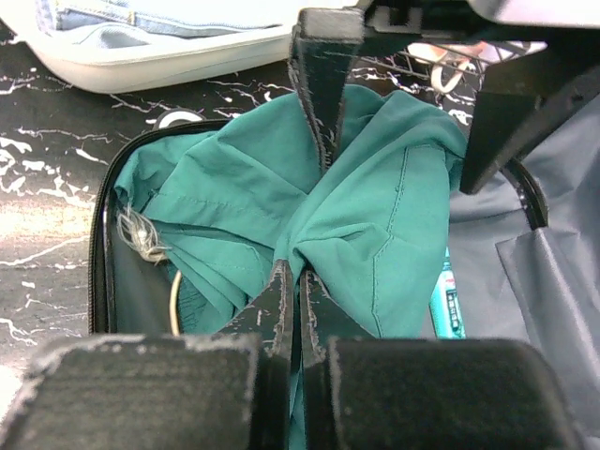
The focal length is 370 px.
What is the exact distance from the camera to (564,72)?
0.507 ft

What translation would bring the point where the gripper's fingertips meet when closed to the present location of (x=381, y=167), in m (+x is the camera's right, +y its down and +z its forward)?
(0.040, -0.050, 0.030)

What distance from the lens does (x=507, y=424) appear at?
3.0 centimetres

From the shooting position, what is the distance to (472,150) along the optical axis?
0.22 meters

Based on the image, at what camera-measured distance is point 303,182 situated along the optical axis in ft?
0.78

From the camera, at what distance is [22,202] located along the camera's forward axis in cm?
29.0

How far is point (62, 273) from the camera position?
287 millimetres

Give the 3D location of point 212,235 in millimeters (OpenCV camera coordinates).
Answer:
(-63, 5, 254)

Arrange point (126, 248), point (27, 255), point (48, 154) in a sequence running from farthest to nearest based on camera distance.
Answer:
point (48, 154) > point (27, 255) > point (126, 248)

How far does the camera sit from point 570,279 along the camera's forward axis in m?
0.36

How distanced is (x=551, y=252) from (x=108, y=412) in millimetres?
428

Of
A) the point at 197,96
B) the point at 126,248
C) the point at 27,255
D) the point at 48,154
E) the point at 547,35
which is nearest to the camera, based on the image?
the point at 547,35

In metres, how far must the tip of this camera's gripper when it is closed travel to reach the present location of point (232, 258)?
0.11

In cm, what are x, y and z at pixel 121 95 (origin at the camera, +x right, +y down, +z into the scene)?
(-17.6, -12.9, 35.0)

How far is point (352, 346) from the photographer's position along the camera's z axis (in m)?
0.03

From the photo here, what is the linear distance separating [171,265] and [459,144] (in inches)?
8.75

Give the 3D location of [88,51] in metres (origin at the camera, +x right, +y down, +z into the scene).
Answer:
(-0.159, -0.131, 0.268)

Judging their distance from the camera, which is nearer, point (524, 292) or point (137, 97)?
point (137, 97)

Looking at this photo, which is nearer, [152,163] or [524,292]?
[152,163]

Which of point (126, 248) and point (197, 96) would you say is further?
point (197, 96)

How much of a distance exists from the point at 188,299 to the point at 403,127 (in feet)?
0.65

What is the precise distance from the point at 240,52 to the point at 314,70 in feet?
0.78

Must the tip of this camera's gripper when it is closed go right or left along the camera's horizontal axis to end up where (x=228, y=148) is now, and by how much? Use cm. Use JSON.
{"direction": "left", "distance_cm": 4.5}

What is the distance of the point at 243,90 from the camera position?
41.0 cm

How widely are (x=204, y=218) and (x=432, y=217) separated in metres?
0.14

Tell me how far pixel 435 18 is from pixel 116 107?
0.30 metres

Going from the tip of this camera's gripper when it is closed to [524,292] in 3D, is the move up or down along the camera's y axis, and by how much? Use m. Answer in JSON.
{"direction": "down", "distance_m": 0.048}
